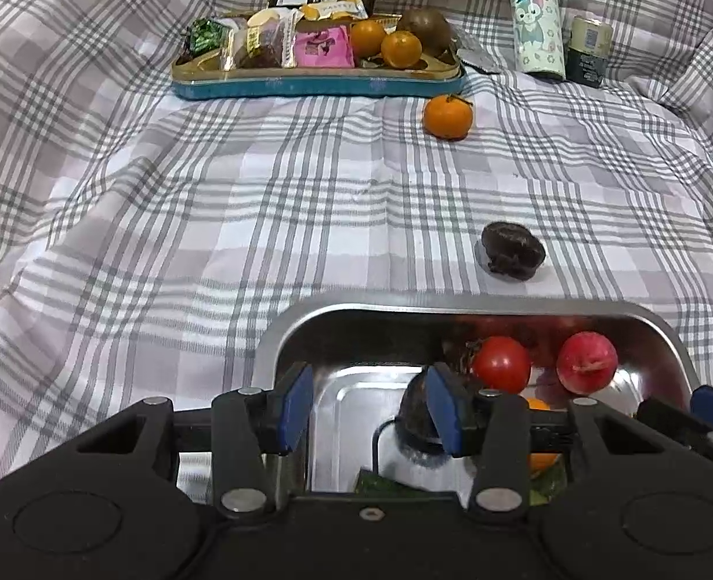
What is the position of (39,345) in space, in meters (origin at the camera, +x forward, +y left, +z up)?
(0.198, 0.181, -0.033)

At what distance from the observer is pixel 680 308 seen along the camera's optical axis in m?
0.25

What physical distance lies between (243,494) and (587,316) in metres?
0.23

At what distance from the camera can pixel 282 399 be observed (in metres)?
0.11

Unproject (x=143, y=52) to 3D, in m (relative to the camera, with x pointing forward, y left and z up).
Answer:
(0.387, 0.240, 0.259)

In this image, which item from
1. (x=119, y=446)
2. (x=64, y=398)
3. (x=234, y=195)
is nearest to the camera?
(x=119, y=446)

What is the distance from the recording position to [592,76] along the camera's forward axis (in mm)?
462

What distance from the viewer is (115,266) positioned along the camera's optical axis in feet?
0.80

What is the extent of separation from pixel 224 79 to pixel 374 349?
0.31 metres

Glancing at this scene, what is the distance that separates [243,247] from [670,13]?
613 mm

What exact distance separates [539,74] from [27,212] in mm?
579

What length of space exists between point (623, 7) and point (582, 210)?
386 millimetres

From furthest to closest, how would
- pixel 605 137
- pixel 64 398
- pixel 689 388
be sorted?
1. pixel 605 137
2. pixel 689 388
3. pixel 64 398

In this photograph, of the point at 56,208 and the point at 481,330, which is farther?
the point at 56,208

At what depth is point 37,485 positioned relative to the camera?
0.177 ft

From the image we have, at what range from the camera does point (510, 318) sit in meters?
0.23

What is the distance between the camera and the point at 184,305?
239mm

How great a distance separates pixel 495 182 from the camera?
319 mm

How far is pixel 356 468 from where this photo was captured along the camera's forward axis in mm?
210

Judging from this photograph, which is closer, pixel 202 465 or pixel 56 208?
pixel 202 465

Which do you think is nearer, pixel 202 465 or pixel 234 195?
pixel 202 465

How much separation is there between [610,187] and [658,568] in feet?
1.20

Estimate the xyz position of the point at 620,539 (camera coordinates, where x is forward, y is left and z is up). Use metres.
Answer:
(0.046, -0.037, -0.036)
